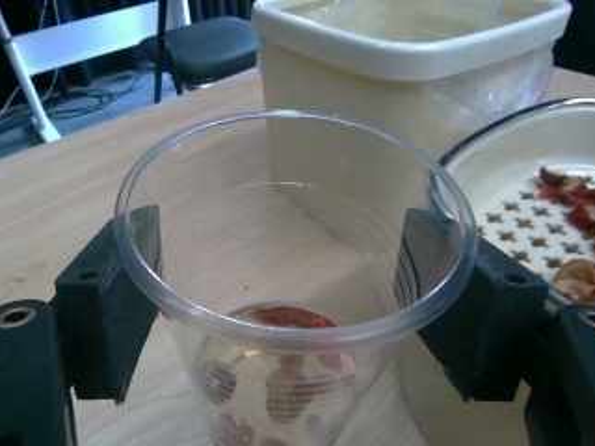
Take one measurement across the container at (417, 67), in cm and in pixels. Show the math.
Actual size ≈ 18.7 cm
Edges: (263, 78), (547, 78)
Apparent size = 547 - 263 = 284 px
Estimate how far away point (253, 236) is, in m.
0.147
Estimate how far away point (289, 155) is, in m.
0.128
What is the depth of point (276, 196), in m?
0.140
